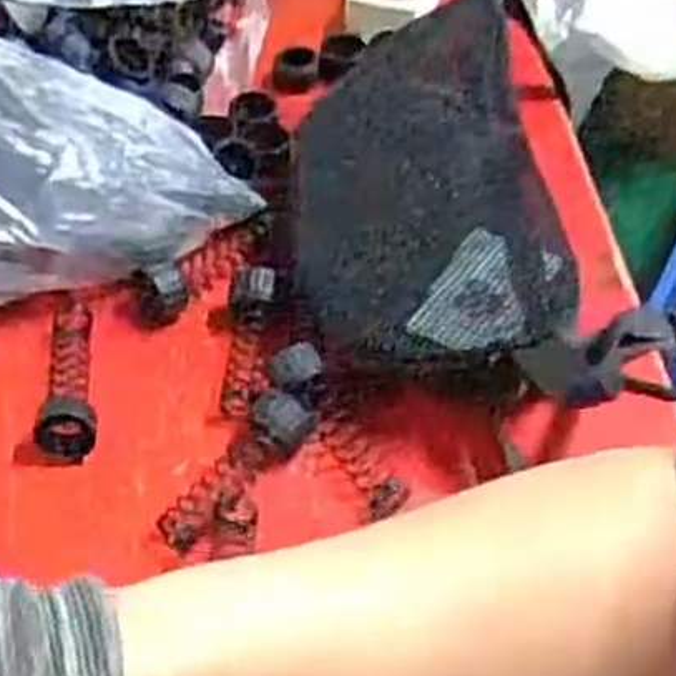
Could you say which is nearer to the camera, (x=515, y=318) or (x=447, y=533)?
(x=447, y=533)

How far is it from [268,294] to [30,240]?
12.9 cm

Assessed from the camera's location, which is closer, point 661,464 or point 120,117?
point 661,464

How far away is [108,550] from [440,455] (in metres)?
0.170

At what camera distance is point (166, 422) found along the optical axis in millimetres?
617

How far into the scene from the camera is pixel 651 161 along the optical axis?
70.53 inches

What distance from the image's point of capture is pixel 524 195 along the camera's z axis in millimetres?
673

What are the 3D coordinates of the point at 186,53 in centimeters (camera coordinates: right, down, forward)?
(-10.0, -18.6, 79.6)

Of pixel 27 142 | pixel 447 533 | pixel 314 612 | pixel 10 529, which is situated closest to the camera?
pixel 314 612

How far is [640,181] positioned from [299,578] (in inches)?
61.62

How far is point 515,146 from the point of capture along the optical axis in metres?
0.707

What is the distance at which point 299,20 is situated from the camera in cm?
93.9

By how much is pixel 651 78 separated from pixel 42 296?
124.6 cm

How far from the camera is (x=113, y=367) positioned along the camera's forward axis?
25.07 inches

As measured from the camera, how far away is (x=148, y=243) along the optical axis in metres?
0.657

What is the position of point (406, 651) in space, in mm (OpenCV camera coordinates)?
(19, 88, 339)

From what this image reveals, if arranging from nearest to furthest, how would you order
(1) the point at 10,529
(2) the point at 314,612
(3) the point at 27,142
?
(2) the point at 314,612 < (1) the point at 10,529 < (3) the point at 27,142

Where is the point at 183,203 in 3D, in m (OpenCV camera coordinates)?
(-0.086, -0.075, 0.670)

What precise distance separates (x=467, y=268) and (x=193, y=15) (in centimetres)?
30.3

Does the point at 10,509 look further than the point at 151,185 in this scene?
No

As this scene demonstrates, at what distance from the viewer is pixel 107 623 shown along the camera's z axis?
301mm

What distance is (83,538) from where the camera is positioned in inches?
22.66

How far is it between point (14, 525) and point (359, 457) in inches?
6.87
